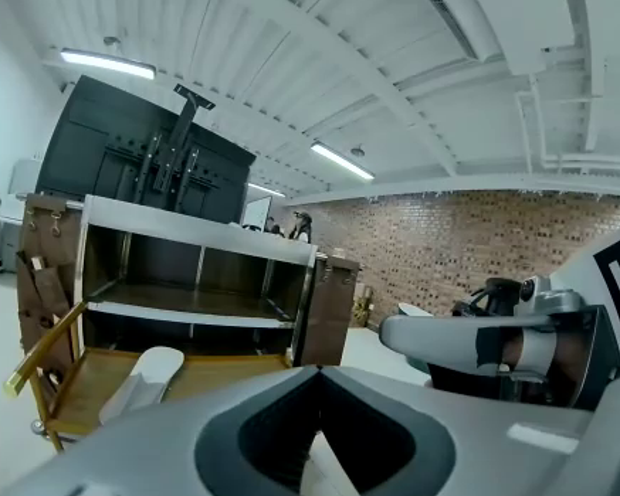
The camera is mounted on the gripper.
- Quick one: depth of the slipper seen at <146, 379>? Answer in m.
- roughly 0.38 meters
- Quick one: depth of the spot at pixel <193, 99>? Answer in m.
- roughly 0.98 meters
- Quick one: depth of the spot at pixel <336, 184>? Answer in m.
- roughly 5.31 meters
